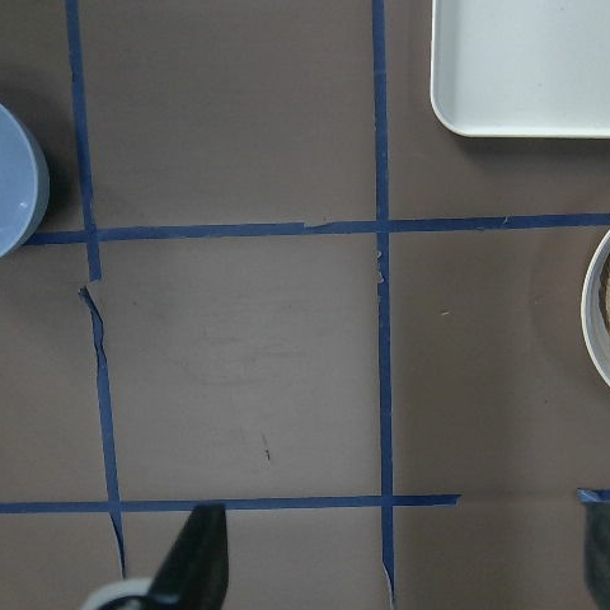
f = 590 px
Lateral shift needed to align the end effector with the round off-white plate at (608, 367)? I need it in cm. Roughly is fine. Estimate: 19 centimetres right.
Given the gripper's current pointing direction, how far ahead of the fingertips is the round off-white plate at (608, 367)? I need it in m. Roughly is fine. 0.31 metres along the approach axis.
